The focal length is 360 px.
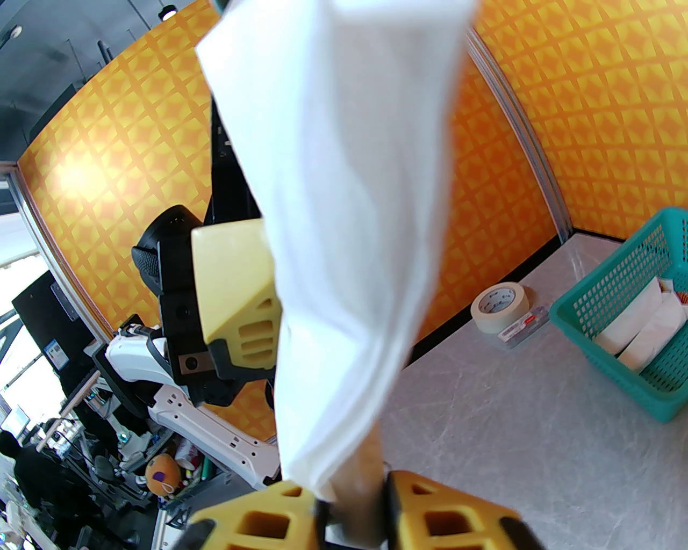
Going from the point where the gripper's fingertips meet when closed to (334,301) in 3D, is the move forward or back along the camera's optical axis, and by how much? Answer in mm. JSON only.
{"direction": "back", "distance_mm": 42}

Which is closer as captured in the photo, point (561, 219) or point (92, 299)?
point (92, 299)

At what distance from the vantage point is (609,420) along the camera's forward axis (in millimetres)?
349

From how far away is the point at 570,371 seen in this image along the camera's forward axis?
46.2 cm

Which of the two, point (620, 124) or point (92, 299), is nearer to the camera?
point (620, 124)

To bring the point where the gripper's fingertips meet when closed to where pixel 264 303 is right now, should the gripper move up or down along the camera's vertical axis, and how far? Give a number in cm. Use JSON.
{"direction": "up", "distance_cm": 4.7}

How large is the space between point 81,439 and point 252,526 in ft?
12.775

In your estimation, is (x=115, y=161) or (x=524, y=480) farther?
(x=115, y=161)

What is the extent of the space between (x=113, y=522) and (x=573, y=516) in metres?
3.539

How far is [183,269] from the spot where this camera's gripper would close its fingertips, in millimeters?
112

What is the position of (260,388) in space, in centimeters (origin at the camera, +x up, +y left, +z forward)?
(-20.0, 19.3, 75.2)

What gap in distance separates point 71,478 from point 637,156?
3.050m

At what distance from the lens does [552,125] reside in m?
0.620

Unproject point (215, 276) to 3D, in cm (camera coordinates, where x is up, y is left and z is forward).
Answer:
(0.5, 3.7, 9.4)

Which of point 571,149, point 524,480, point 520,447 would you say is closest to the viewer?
point 524,480

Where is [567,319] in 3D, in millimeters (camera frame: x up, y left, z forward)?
(-33, -311, 445)

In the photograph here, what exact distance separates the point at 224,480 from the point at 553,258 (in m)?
0.919

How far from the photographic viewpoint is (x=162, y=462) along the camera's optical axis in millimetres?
737

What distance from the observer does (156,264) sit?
20.7 cm

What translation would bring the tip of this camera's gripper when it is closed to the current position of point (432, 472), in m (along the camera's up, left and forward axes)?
(-0.209, -0.120, 0.384)

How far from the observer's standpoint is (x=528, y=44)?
19.88 inches

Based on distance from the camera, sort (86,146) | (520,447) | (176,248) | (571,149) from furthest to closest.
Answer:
1. (571,149)
2. (86,146)
3. (520,447)
4. (176,248)

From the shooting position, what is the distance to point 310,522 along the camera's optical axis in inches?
2.50

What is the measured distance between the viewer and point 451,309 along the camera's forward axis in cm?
79.6

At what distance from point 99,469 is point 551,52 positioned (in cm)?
228.0

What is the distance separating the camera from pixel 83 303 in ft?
1.931

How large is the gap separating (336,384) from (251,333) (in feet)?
0.183
